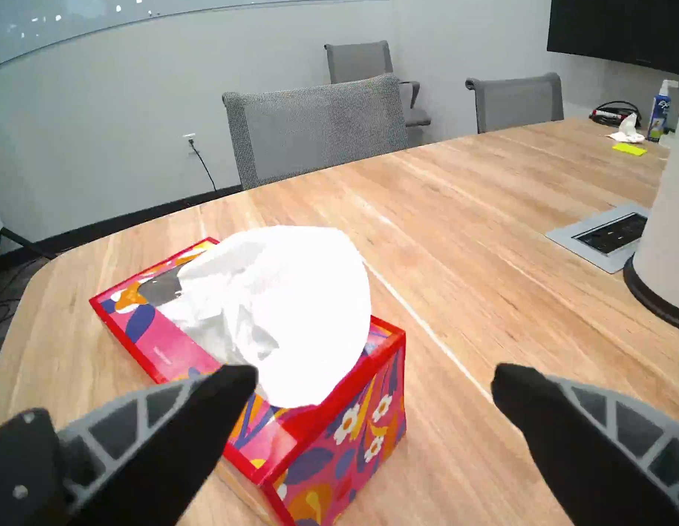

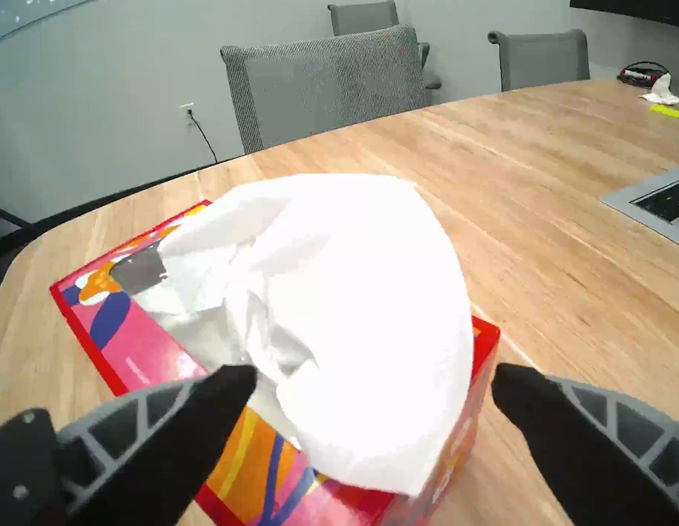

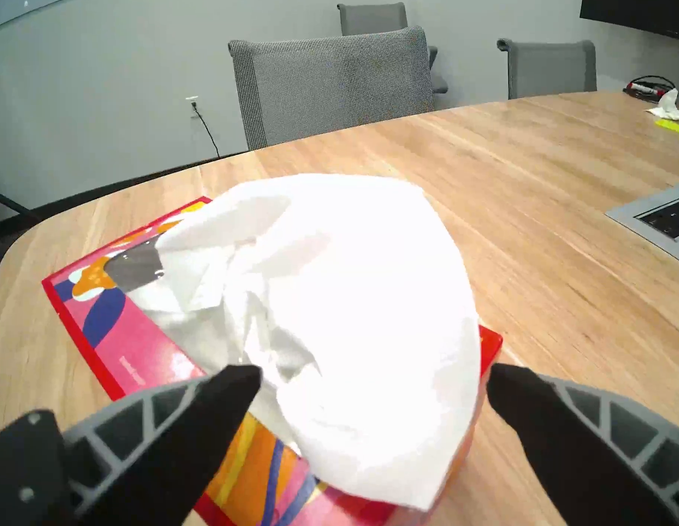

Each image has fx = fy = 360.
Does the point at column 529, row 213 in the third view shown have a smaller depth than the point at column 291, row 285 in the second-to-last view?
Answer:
Nope
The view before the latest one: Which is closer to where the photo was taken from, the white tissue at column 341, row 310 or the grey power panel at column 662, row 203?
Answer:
The white tissue
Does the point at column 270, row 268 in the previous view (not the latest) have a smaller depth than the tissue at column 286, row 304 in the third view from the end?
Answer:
Yep
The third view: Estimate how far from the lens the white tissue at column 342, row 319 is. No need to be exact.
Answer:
Approximately 12 cm
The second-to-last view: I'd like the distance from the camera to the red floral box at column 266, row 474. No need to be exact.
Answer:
Approximately 11 cm
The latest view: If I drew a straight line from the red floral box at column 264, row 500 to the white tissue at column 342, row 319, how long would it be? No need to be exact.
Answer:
Approximately 6 cm
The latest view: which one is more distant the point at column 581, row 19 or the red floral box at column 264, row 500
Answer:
The point at column 581, row 19
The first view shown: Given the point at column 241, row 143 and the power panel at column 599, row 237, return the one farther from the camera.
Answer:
The point at column 241, row 143
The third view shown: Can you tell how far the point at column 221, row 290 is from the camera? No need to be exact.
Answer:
Approximately 16 cm
